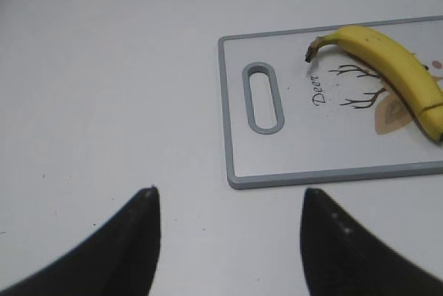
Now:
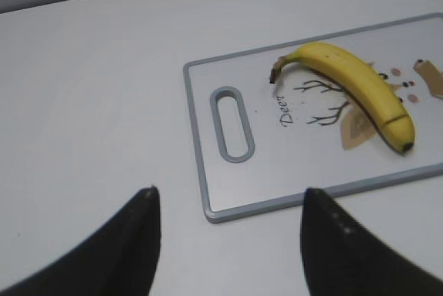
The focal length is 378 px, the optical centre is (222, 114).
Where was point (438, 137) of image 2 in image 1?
out of view
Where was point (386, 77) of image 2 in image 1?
[427, 69]
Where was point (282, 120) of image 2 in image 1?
[314, 99]
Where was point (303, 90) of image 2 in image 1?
[339, 73]
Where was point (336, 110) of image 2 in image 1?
[372, 95]
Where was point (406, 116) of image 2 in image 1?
out of view
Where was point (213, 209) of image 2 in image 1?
[237, 175]
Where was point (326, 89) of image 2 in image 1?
[362, 74]
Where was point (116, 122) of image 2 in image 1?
[147, 85]
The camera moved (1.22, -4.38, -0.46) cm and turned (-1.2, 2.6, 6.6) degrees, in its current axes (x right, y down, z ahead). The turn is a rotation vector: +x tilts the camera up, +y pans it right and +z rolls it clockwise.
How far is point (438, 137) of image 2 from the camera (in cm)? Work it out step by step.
Match in image 1: out of view, so can't triangulate
Estimated depth ≈ 40.4 cm
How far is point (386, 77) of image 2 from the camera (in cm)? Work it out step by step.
Match in image 1: (427, 69)
Lens distortion: small
Corrected for the turn = (427, 69) rotated by (1.2, -2.6, -6.6) degrees = (399, 40)
Disparity in y = 40 − 77 = -37 px
Pixels from centre = 40 − 114 = -74 px
Depth = (focal length × move down − pixels from centre × move ahead) ÷ disparity = (378 × (-4.38) − (-74) × (-0.46)) ÷ (-37) = (-1655.64 − 34.04) ÷ (-37) = -1689.68 ÷ (-37) = 45.7 cm
